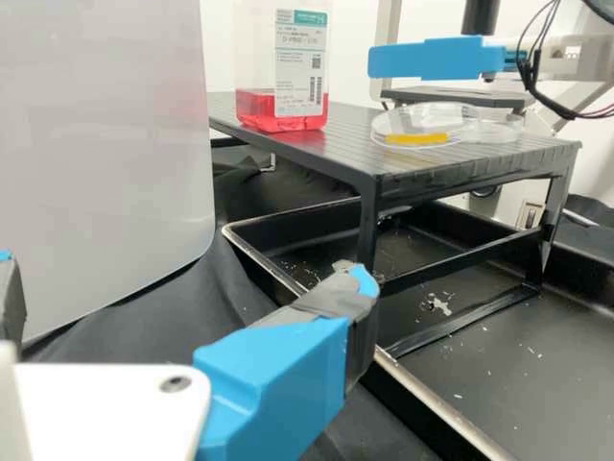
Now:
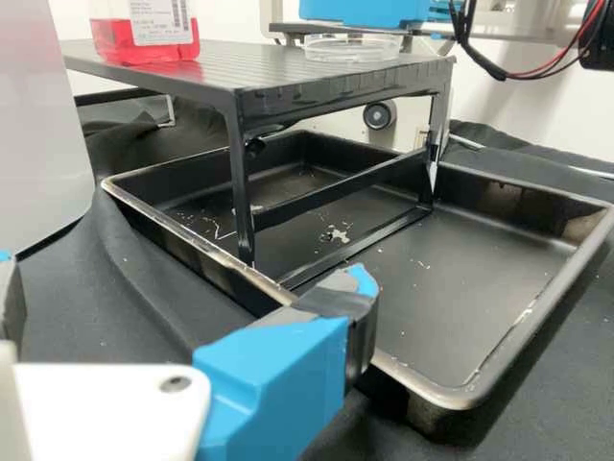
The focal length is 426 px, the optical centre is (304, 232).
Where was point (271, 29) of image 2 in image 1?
[382, 95]
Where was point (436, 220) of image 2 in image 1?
[544, 302]
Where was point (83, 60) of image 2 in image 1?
[223, 123]
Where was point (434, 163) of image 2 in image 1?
[547, 243]
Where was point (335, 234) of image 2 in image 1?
[436, 304]
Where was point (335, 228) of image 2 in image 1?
[435, 296]
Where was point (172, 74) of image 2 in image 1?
[309, 148]
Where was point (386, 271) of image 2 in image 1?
[493, 353]
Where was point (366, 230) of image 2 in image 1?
[470, 304]
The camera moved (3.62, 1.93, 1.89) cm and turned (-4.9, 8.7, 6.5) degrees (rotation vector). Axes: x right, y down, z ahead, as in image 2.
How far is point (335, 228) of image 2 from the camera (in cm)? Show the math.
Match in image 1: (435, 296)
Lens distortion: small
With the camera's turn undone = (435, 296) rotated by (4.9, -8.7, -6.5) degrees = (370, 247)
Parallax in x = 370 − 335 = 35 px
Pixels from centre = 370 − 304 = 66 px
Depth = (focal length × move right − pixels from centre × move ahead) / parallax = (426 × 3.62 − 66 × 1.89) / 35 = (1542.12 − 124.74) / 35 = 1417.38 / 35 = 40.5 cm
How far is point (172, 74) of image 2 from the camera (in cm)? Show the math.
Match in image 1: (309, 148)
Lens distortion: small
With the camera's turn undone = (309, 148) rotated by (4.9, -8.7, -6.5) degrees = (231, 112)
Parallax in x = 231 − 172 = 59 px
Pixels from centre = 231 − 304 = -73 px
Depth = (focal length × move right − pixels from centre × move ahead) / parallax = (426 × 3.62 − (-73) × 1.89) / 59 = (1542.12 − (-137.97)) / 59 = 1680.09 / 59 = 28.5 cm
